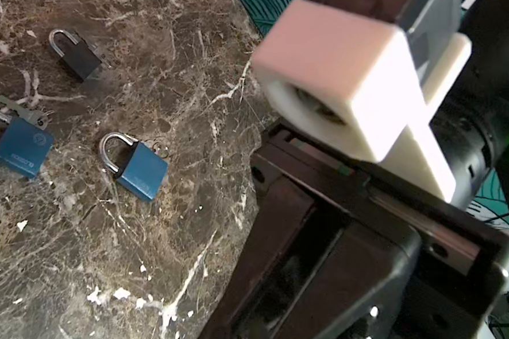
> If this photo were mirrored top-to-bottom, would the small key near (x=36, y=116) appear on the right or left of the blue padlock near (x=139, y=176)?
left
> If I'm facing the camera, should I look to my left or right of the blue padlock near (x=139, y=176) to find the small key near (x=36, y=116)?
right
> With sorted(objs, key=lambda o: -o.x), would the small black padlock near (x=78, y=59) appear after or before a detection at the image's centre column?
after
